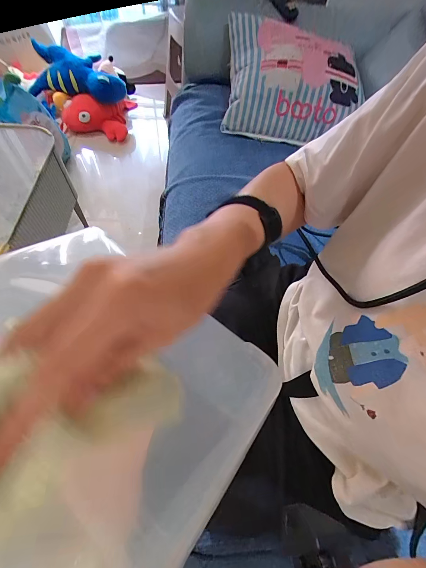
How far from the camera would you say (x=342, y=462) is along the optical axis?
12.60 inches

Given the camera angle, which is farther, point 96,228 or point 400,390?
point 96,228

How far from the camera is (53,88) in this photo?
131.7 cm

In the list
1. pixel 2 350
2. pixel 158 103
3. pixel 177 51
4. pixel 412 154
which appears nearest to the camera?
pixel 2 350

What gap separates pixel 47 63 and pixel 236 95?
127.0 centimetres

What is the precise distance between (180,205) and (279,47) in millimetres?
473

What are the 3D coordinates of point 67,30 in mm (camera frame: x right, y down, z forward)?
(-889, -1548, 1657)

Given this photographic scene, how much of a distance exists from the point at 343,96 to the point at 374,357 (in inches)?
29.04

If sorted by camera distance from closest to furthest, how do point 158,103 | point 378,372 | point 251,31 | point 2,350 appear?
point 2,350, point 378,372, point 251,31, point 158,103

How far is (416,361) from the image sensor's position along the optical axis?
7.97 inches

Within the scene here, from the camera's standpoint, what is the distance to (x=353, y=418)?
266mm

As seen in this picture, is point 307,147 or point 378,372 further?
point 307,147

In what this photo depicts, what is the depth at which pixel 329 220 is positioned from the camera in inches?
11.40

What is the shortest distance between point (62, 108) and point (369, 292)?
172.7 centimetres

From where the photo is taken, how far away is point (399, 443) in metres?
0.220

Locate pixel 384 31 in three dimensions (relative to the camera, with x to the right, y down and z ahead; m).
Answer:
(0.471, -0.694, 0.745)

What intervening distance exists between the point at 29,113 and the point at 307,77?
41.33 inches

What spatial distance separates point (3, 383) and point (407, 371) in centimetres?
25.4

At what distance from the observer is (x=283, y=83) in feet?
2.153

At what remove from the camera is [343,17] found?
717 millimetres

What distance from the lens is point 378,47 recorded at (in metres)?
0.755

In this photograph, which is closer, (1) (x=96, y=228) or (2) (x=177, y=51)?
(1) (x=96, y=228)

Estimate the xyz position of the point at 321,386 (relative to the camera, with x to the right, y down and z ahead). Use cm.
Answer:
(12.1, 11.4, 30.0)
